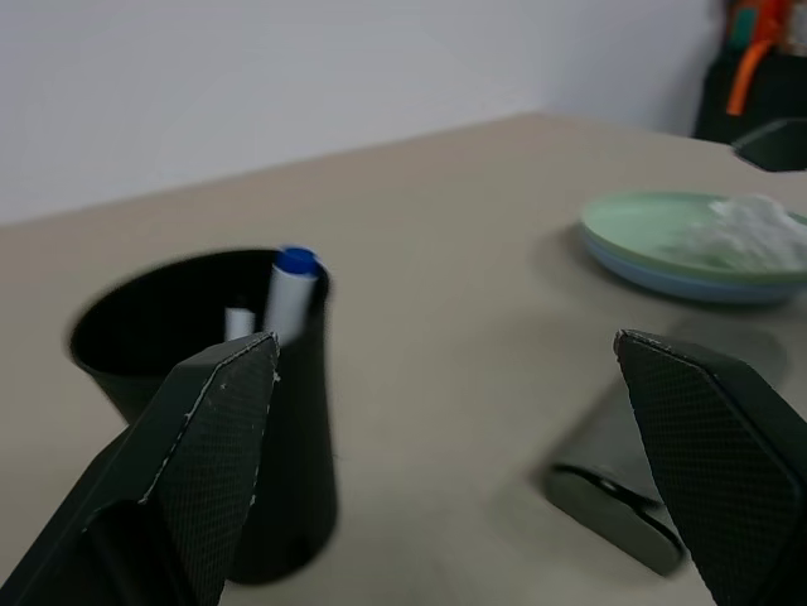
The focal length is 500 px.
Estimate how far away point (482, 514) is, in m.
0.220
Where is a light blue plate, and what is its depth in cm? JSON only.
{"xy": [676, 284], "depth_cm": 34.2}
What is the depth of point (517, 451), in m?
0.248
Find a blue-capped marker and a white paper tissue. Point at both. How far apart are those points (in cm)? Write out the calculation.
Blue-capped marker: at (295, 265), depth ~ 17.6 cm
White paper tissue: at (752, 234), depth ~ 37.4 cm
Difference across the image ~ 30.6 cm
Depth difference = 37.4 - 17.6 = 19.8 cm
Distance = sqrt(difference across the image**2 + depth difference**2) = sqrt(30.6**2 + 19.8**2) = 36.4 cm
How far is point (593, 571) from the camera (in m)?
0.196
